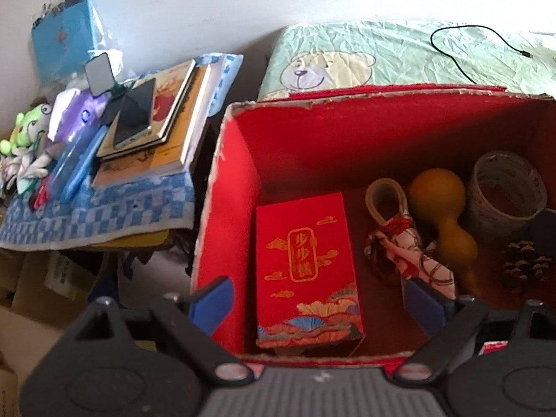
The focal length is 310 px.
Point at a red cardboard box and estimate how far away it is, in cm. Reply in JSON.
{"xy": [306, 286], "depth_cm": 23.8}
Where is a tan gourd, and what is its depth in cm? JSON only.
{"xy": [436, 194], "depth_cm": 26.1}
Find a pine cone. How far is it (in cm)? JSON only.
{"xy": [525, 267], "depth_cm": 22.2}
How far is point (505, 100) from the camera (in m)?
0.227
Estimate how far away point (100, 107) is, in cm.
51.1
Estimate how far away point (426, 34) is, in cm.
51.8
